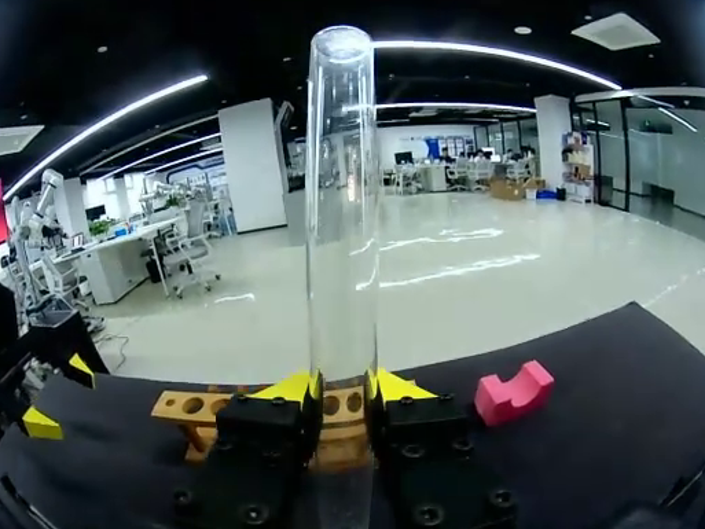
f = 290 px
Estimate depth: the test tube at (342,194). (Unit: m)
=> 0.08
What's the camera depth reading for the spot at (451,206) in m?
=> 4.98
depth of the spot at (171,237)
(Unit: m)
=> 2.93
